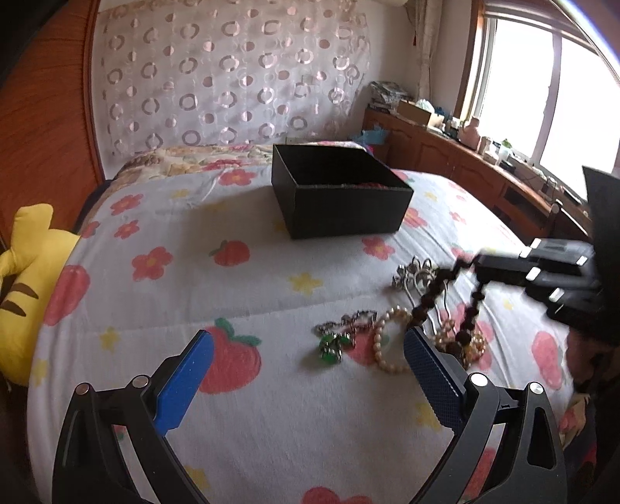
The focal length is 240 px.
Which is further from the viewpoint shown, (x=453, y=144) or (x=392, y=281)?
(x=453, y=144)

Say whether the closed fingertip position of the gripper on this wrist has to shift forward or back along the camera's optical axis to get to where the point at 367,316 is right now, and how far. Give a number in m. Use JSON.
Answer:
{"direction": "forward", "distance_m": 0.044}

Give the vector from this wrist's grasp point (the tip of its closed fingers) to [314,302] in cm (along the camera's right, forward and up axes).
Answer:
(0.4, 4.8, 0.6)

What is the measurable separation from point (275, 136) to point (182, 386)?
216.1 centimetres

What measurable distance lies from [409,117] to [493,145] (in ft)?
2.31

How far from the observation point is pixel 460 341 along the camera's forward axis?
14.3 cm

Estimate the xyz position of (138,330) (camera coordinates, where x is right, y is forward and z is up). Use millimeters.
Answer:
(-126, 137, -49)

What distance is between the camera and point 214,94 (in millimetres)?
1420

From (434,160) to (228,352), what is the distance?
1732 millimetres

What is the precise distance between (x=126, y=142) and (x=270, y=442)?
7.381 ft

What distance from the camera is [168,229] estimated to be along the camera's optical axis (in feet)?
0.73

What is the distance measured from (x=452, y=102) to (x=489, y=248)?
1978 mm

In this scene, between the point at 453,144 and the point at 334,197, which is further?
the point at 453,144

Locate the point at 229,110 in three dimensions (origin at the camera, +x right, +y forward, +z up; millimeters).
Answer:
(-648, 1570, 1248)

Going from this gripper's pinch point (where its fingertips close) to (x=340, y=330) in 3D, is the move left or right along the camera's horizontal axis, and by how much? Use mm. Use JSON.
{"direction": "right", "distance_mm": 22}

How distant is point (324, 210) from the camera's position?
0.21 m

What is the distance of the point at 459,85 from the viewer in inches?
49.20

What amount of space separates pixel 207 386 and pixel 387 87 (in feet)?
8.02

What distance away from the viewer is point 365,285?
196 mm

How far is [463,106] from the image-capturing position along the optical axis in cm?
131.9

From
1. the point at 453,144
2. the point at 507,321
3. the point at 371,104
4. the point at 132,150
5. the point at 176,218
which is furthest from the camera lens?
the point at 371,104

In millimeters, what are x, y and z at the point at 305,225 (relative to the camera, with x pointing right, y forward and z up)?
(-4, 218, 36)

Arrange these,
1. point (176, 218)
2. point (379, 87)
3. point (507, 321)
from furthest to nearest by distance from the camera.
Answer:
point (379, 87)
point (176, 218)
point (507, 321)

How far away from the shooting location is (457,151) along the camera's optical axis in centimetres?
118.3

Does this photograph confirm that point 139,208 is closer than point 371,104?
Yes

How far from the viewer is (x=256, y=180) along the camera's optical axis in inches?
12.50

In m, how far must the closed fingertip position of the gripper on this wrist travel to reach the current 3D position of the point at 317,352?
0.03
